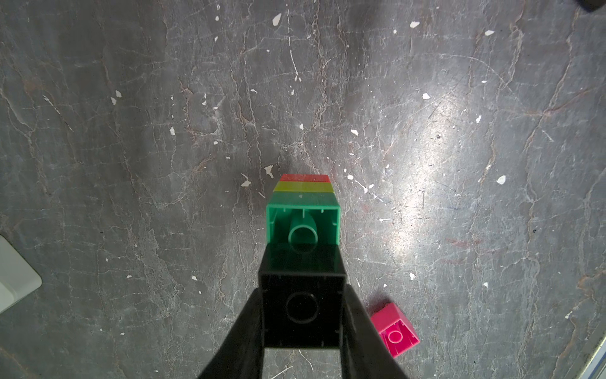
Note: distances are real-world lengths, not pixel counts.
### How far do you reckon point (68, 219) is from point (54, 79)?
12.0 centimeters

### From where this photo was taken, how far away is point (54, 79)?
17.8 centimeters

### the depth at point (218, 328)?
23.0 centimeters

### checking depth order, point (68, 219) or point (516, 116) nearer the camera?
point (516, 116)

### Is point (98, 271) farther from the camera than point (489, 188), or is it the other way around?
point (98, 271)

